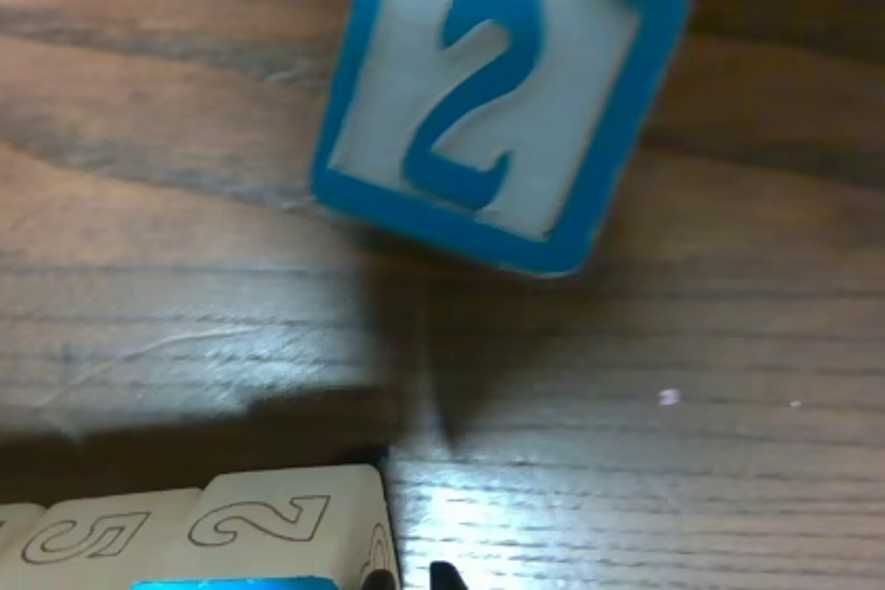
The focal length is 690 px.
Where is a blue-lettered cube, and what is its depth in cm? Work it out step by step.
Position in the image: (494, 91)
Edge pixels: (338, 69), (633, 143)
Span in the image = sqrt((633 - 338)^2 + (143 - 69)^2) = 304 px
Real span: about 2.9 cm
Distance = focal length * real span / span in the image = 690 * 2.9 / 304 = 6.6 cm
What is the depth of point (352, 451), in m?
0.114
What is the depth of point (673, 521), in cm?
11.3
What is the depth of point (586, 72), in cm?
6.4
